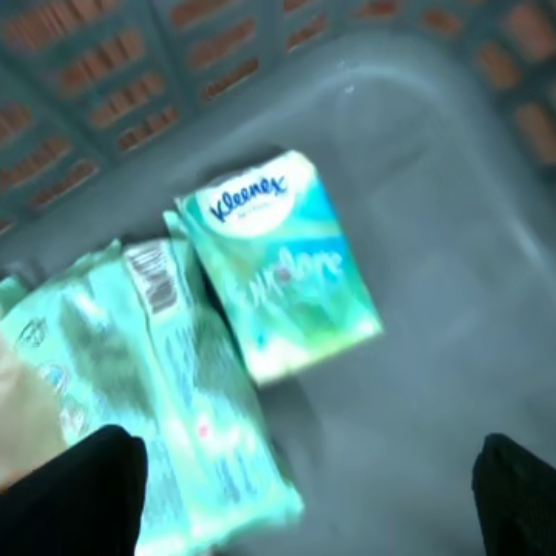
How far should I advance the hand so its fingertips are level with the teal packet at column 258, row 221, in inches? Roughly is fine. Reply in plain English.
Something like 4 inches.
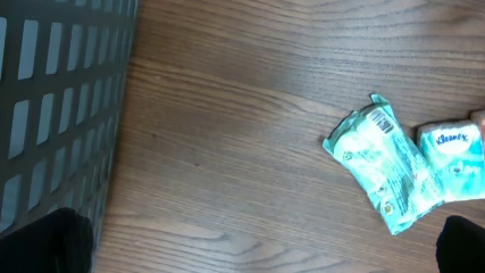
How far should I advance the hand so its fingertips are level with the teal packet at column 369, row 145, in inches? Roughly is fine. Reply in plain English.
Something like 9 inches.
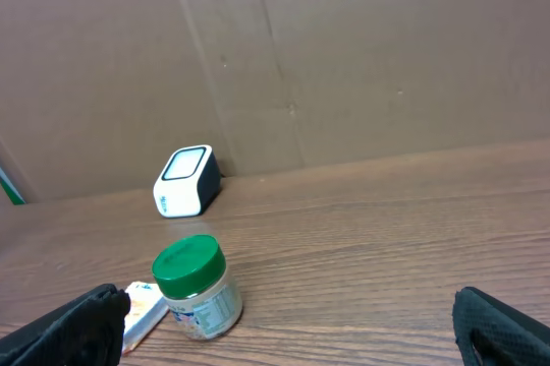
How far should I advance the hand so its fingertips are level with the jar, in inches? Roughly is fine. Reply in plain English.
Something like 6 inches.
